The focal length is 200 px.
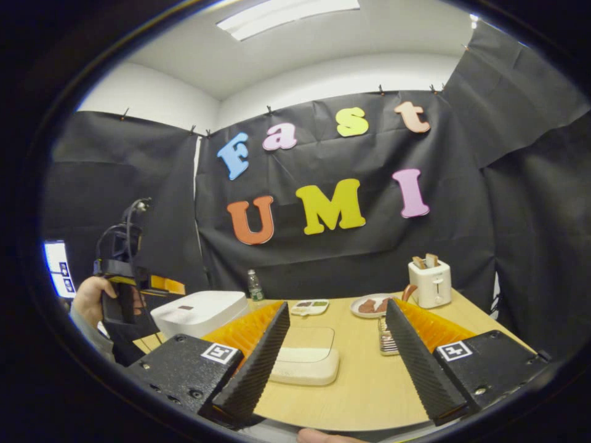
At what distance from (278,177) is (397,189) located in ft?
2.255

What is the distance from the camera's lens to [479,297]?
2.268 feet

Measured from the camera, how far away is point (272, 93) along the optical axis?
1646 mm

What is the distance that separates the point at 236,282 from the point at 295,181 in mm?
818

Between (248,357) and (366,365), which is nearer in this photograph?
(248,357)

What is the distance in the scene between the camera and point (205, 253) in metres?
1.234

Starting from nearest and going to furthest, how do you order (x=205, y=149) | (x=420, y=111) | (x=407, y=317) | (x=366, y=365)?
1. (x=407, y=317)
2. (x=366, y=365)
3. (x=420, y=111)
4. (x=205, y=149)

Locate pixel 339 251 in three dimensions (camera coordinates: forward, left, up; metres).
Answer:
(1.038, -0.236, -0.188)

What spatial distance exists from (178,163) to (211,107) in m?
1.384

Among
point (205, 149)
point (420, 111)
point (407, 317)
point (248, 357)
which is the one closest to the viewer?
point (248, 357)

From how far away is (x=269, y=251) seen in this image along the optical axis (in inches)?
45.17

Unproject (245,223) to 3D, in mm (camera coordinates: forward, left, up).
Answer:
(1176, 303, -14)

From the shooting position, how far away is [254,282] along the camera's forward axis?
2.827 ft

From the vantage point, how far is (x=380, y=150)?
3.229 feet

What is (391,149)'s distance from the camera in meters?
0.957

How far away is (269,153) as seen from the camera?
3.877 feet

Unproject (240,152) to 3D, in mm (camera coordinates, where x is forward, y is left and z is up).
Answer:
(1228, 389, 524)

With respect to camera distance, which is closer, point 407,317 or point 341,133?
point 407,317

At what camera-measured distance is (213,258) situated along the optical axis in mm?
1236

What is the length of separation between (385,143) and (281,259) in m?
0.985

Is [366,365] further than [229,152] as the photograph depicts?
No

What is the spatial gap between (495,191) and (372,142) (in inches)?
31.19

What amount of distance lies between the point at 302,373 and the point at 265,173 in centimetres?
112.7
